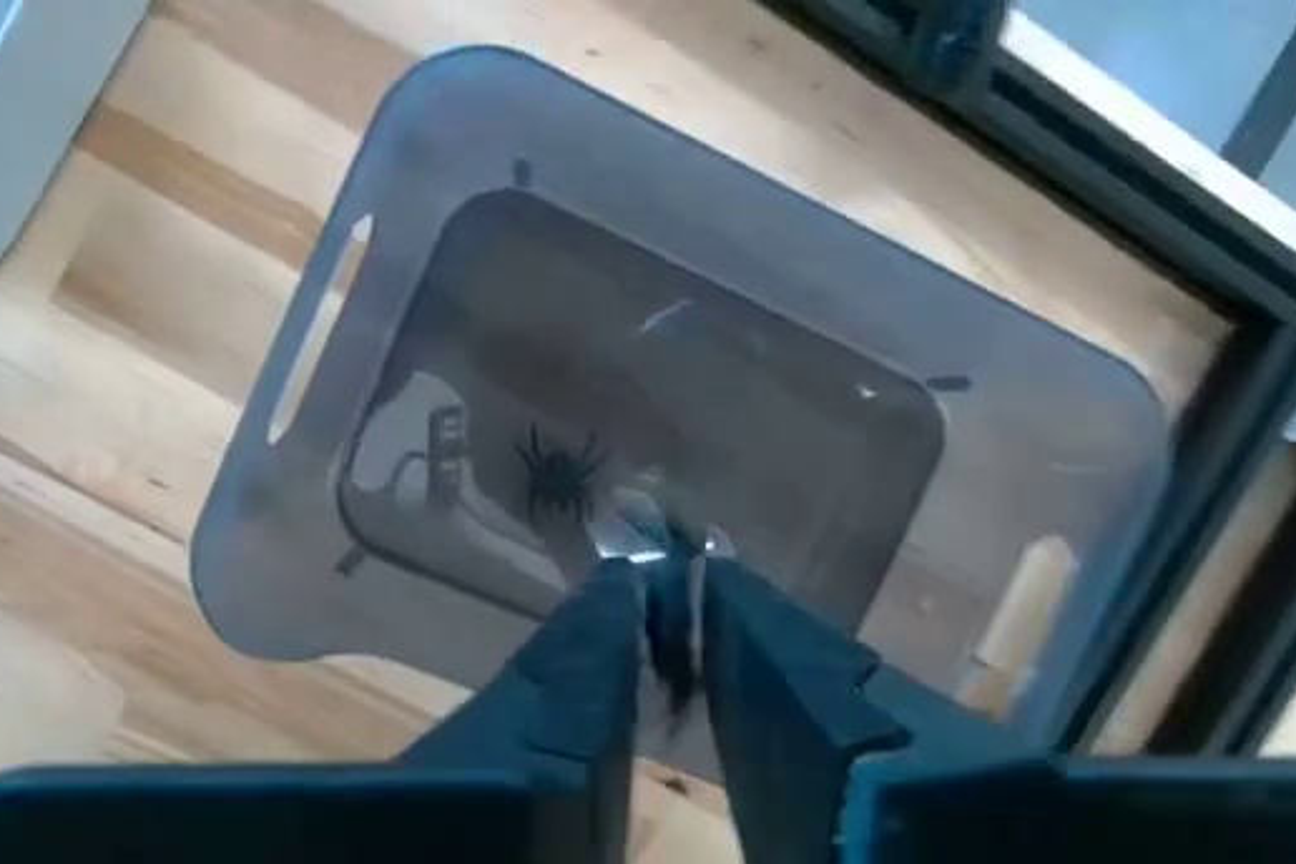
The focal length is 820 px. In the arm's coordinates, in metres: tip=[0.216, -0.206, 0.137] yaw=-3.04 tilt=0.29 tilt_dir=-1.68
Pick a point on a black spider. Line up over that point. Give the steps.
Black spider: at (563, 465)
Spot straight below the gripper: (604, 475)
Gap right in the image ~ -0.013 m
Gap up in the image ~ 0.003 m
Image right, in the arm's axes = (cos(yaw), sin(yaw)) = (cos(-3.04), sin(-3.04)) = (-0.995, -0.101)
Image up, in the arm's axes = (-sin(yaw), cos(yaw)) = (0.101, -0.995)
Move = gap right * image right + gap up * image up = -0.013 * (-0.995, -0.101) + 0.003 * (0.101, -0.995) = (0.013, -0.002) m
Goal = tip + move = (0.216, -0.206) + (0.013, -0.002) = (0.229, -0.208) m
Distance to move = sqrt(0.013**2 + (-0.002)**2) = 0.013 m
Lined up before moving (within 0.02 m)? 0.013 < 0.02, so yes
